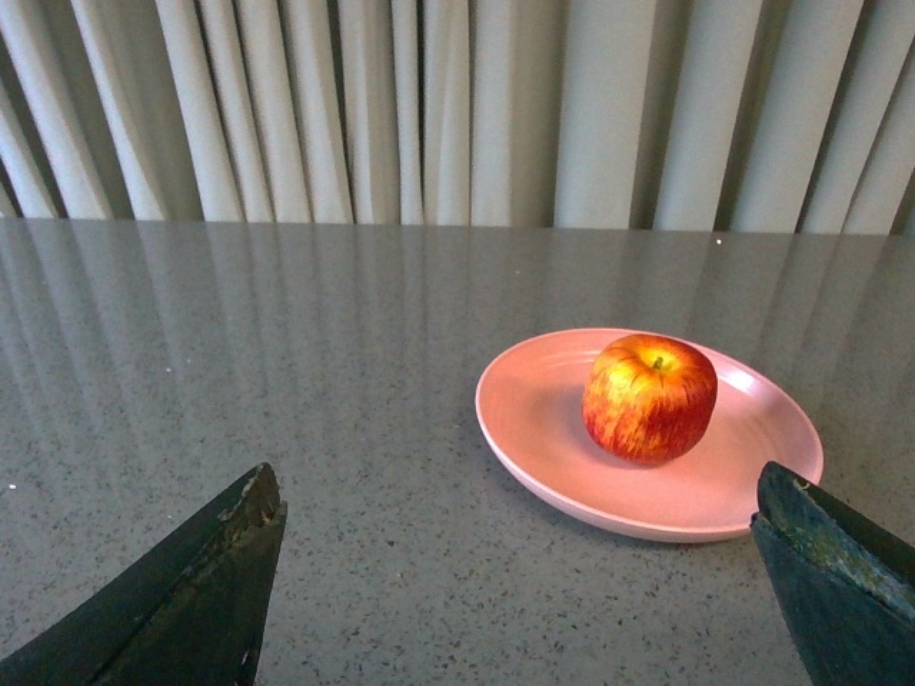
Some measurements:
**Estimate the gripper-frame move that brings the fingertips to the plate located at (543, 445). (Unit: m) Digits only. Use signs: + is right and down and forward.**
0.04, 0.15, 0.19

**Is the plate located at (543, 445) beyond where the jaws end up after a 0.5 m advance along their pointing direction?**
no

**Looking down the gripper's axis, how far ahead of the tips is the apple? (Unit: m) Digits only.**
0.16

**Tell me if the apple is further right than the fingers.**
yes

